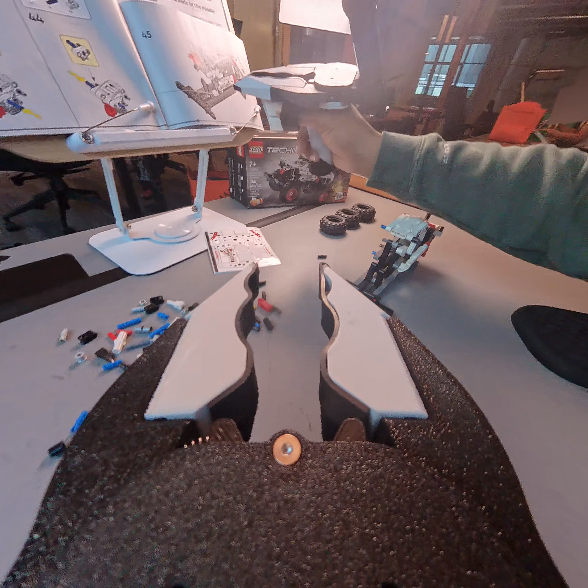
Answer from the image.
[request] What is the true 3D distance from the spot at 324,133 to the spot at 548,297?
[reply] ~0.432 m.
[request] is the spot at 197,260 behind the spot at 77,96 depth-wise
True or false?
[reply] True.
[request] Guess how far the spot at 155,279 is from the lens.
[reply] ~0.350 m.
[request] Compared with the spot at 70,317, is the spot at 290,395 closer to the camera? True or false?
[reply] True.
